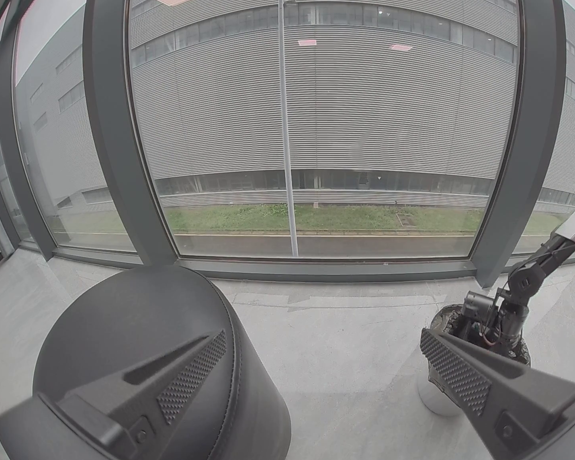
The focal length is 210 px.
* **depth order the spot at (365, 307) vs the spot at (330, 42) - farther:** The spot at (365, 307).
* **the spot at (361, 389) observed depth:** 45.6 cm.
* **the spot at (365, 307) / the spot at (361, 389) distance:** 29.8 cm.
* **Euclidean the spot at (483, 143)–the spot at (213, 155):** 97.7 cm.
